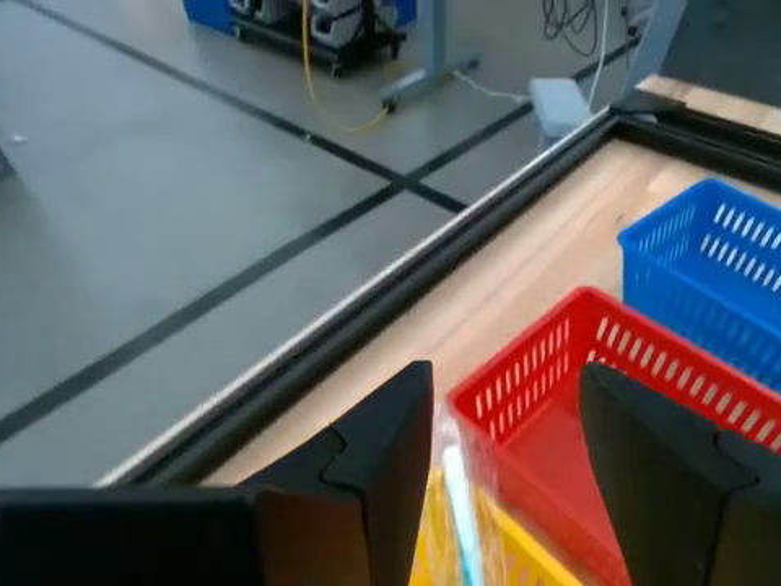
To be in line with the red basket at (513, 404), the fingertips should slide 16 mm to the right.
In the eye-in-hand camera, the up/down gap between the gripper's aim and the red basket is 89 mm down.
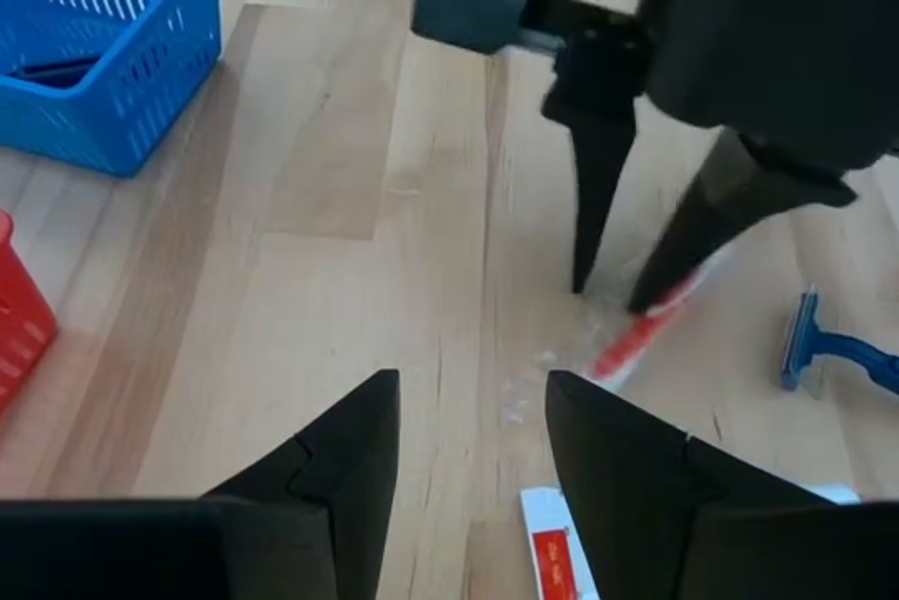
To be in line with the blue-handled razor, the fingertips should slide 156 mm to the right.
